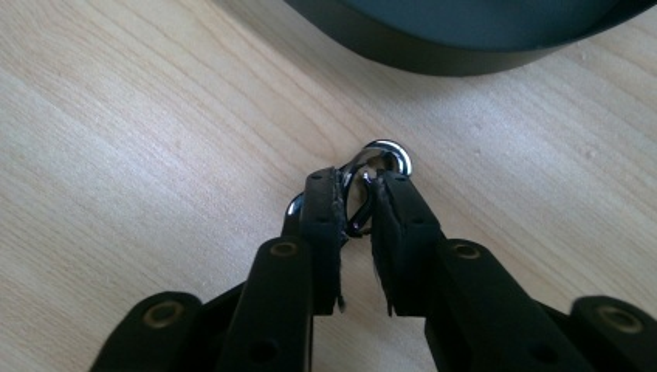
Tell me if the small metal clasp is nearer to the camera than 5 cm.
No
